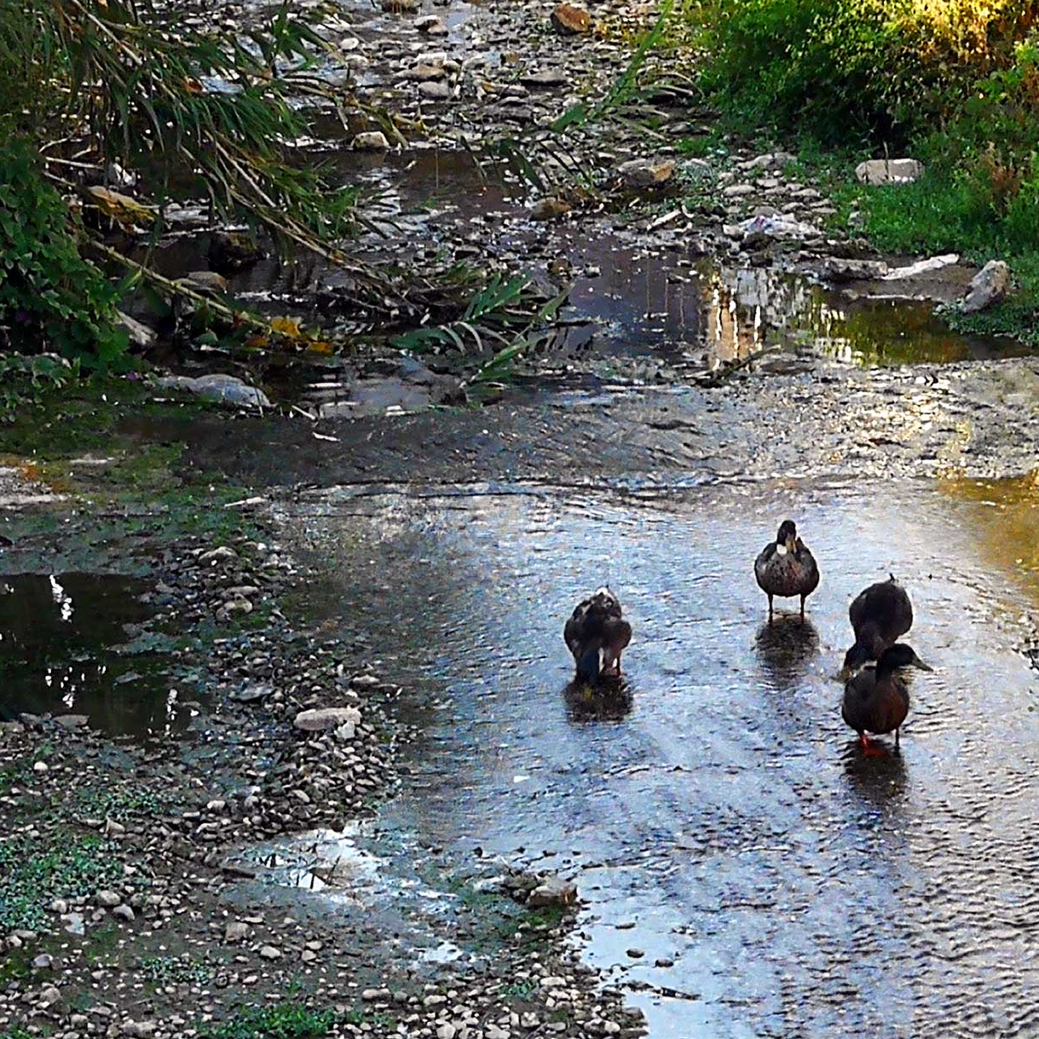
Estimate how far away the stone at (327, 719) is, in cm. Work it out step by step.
Opposite edges: (293, 721), (361, 719)
Actual span ≈ 24.6 cm
Apparent span = √((361 - 293)² + (721 - 719)²) = 68 px
Focal length ≈ 1950 px
Distance = focal length × actual span / apparent span = 1950 × 24.6 / 68 = 705.4 cm
